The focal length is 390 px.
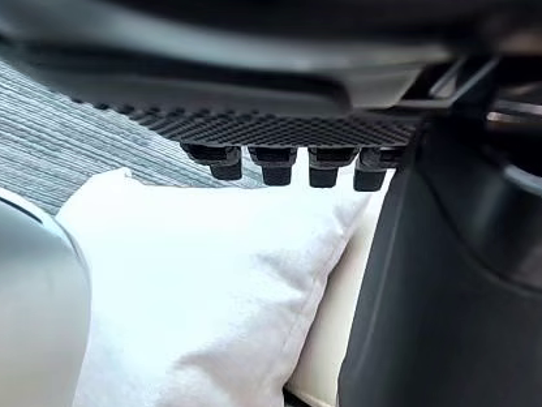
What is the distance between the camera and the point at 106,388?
10.97 inches

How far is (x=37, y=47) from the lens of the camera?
57mm

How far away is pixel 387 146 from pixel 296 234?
203 mm

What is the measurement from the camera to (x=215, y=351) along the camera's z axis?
0.259m

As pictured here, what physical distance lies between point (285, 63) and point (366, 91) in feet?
0.043

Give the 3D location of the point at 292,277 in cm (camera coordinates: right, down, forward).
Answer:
(1.5, 5.2, 27.1)

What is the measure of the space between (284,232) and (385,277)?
22.1 cm

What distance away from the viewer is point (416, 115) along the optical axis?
63mm

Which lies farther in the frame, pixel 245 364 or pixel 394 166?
pixel 245 364

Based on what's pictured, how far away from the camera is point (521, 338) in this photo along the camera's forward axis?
0.047m

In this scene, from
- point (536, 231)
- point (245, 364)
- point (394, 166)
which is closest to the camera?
point (536, 231)

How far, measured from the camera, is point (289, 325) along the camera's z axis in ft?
0.872

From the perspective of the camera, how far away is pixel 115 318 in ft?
0.988

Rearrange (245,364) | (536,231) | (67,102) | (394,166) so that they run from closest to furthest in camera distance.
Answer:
(536,231) → (394,166) → (245,364) → (67,102)

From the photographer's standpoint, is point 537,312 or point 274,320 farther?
point 274,320

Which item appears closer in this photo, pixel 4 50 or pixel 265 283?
pixel 4 50

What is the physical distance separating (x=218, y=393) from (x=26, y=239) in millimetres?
168

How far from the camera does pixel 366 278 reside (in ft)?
0.252

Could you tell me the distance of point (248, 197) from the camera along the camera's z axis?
0.315 meters

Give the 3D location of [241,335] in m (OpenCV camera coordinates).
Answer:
(-0.020, 0.090, 0.261)

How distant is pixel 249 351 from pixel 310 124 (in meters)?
0.220

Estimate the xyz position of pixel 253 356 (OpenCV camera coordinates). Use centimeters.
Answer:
(-1.2, 10.4, 25.9)

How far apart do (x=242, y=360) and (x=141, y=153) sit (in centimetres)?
39.8
